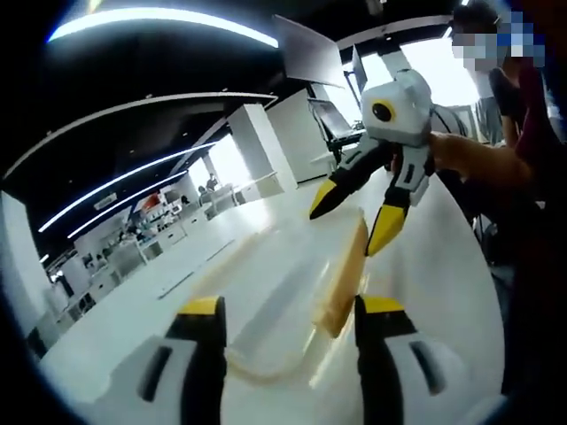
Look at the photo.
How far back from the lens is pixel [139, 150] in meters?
About 3.24m

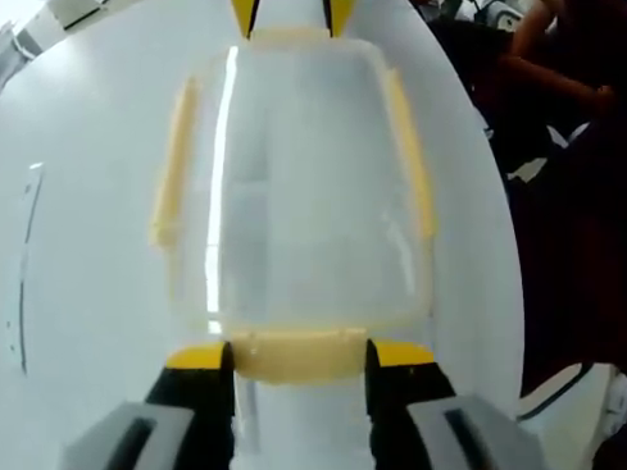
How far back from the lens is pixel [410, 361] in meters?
About 0.09m

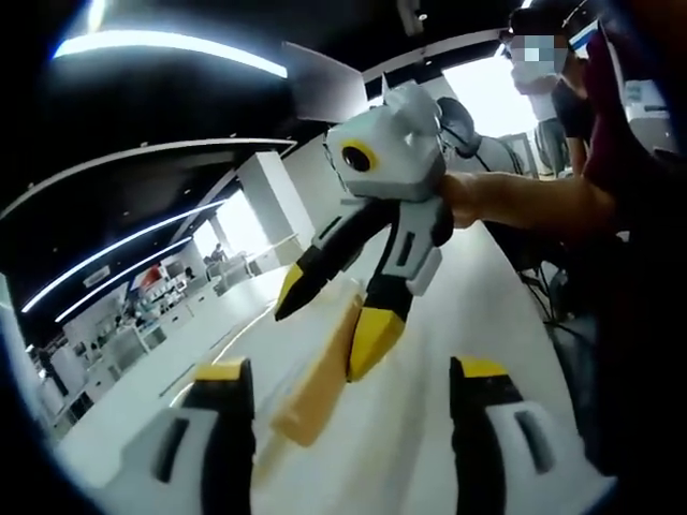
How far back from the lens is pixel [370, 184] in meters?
About 0.16m

